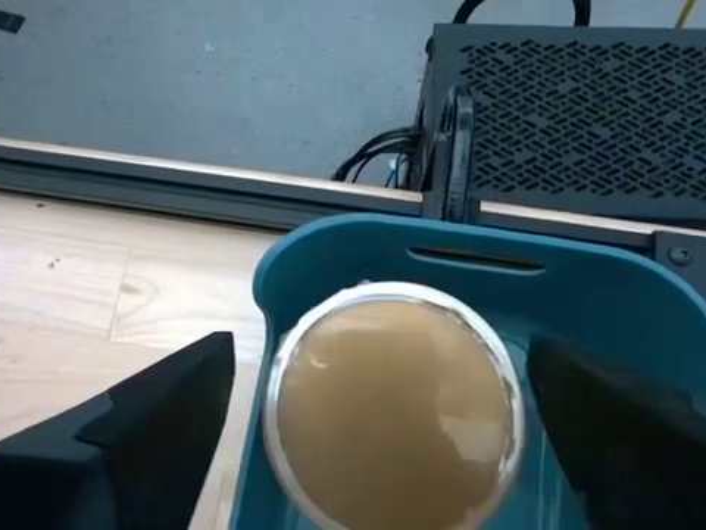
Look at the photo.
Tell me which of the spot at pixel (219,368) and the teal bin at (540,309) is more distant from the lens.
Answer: The teal bin at (540,309).
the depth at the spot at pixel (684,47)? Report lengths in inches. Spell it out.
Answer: Twenty-two inches.
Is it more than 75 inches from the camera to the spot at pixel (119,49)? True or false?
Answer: False.
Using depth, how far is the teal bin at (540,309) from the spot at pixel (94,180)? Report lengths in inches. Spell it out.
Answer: Eight inches.
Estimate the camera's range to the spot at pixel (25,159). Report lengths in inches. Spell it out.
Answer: Nine inches.
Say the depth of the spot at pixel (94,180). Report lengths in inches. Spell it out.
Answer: Nine inches.
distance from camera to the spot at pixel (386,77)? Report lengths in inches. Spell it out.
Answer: Forty-six inches.
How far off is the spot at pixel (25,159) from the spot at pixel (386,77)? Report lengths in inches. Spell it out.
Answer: Forty-two inches.
